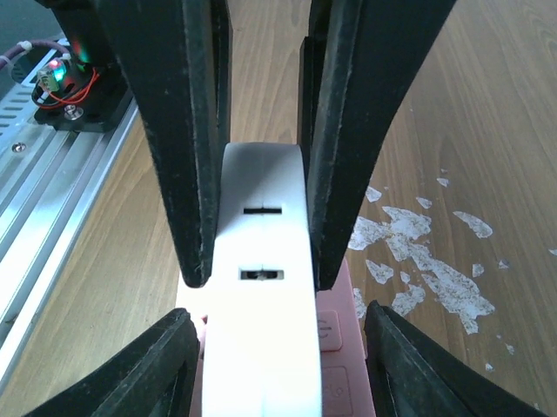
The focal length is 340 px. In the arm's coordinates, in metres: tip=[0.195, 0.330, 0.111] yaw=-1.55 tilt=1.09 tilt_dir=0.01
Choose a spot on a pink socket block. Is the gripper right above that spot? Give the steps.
Pink socket block: pixel (346, 393)
Where the gripper would land: (281, 326)
Error right in the image ~ 0.019 m
Error up in the image ~ -0.016 m
Image right, in the arm's axes = (cos(yaw), sin(yaw)) = (cos(-1.55), sin(-1.55)) = (0.021, -1.000)
Image up, in the arm's axes = (-sin(yaw), cos(yaw)) = (1.000, 0.021)
Move = error right * image right + error up * image up = 0.019 * (0.021, -1.000) + (-0.016) * (1.000, 0.021) = (-0.016, -0.019) m
Goal = tip + move = (0.195, 0.330) + (-0.016, -0.019) = (0.179, 0.311) m
Length of the move = sqrt((-0.016)**2 + (-0.019)**2) = 0.025 m
Lined up (within 0.02 m)? 0.025 >= 0.02, so no
